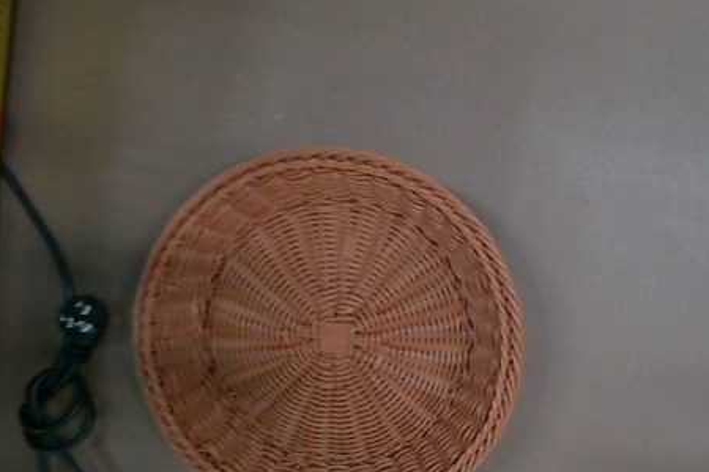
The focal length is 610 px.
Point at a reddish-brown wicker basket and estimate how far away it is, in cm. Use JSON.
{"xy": [328, 328], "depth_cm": 49.3}
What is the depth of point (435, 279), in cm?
48.4
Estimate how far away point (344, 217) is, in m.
0.48
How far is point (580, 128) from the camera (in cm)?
47.8
